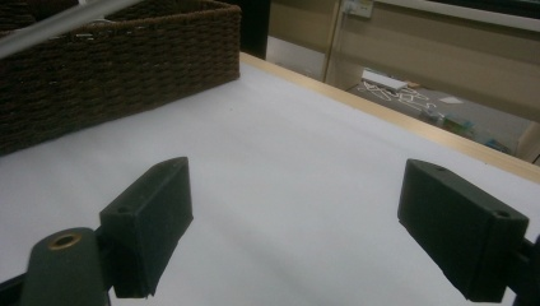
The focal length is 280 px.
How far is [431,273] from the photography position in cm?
22.8

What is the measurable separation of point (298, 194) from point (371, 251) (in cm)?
8.8

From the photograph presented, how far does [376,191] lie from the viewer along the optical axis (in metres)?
0.303

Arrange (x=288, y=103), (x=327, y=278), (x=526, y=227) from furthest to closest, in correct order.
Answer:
(x=288, y=103) → (x=327, y=278) → (x=526, y=227)

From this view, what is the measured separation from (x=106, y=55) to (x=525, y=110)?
164.7 cm

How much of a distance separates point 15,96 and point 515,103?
1.715 metres

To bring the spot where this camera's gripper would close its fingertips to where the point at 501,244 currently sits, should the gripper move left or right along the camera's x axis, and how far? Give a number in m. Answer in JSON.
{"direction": "right", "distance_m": 0.048}

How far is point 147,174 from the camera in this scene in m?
0.086

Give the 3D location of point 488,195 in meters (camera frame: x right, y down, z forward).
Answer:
(0.060, 0.011, 0.075)

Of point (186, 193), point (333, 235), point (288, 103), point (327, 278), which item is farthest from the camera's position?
point (288, 103)

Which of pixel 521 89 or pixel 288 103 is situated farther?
pixel 521 89

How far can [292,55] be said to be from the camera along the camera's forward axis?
2057mm

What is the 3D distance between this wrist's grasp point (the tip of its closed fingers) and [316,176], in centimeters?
21.0

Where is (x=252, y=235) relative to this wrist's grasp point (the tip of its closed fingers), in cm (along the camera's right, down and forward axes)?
(-2.3, 6.4, 13.4)

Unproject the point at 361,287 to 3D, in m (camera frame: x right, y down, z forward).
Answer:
(0.072, 0.104, 0.215)

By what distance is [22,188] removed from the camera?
0.271 meters

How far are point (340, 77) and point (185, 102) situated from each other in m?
1.770

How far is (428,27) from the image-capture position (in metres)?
1.355

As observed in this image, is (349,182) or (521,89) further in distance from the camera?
(521,89)

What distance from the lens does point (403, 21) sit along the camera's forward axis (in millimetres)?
1414

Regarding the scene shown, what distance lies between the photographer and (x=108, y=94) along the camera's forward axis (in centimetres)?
35.7

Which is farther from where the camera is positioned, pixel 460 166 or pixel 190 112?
pixel 190 112

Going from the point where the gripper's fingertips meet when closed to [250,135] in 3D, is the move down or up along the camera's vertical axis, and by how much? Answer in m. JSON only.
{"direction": "up", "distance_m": 0.033}

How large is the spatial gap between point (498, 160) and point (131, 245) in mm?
498

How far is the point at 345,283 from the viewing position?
21.6 cm

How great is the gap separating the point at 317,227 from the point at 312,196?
0.130 feet

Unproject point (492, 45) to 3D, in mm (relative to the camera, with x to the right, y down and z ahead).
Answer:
(998, -487, 1224)
